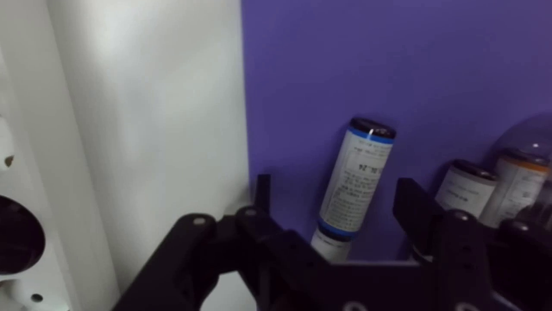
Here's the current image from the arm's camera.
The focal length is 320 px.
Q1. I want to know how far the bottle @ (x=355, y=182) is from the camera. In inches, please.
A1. About 6.2 inches.

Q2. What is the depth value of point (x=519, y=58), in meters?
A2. About 0.169 meters.

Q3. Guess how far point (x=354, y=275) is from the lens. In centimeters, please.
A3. About 8.6 centimeters.

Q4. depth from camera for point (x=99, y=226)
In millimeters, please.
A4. About 172 millimeters.

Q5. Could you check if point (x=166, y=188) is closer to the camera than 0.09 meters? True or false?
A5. False.

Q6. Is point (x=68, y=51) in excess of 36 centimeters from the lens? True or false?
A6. False.

